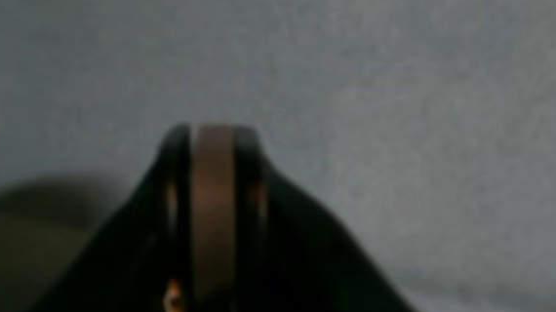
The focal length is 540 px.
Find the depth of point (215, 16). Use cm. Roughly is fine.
Its depth is about 15 cm.
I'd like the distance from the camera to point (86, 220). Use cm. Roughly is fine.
Somewhere near 14 cm.
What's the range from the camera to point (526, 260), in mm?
Point (526, 260) sits about 168 mm away.
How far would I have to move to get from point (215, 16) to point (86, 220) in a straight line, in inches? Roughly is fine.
Best guess: 3 in.
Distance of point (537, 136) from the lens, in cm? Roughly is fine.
Roughly 17 cm.
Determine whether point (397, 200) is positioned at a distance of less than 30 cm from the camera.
Yes.
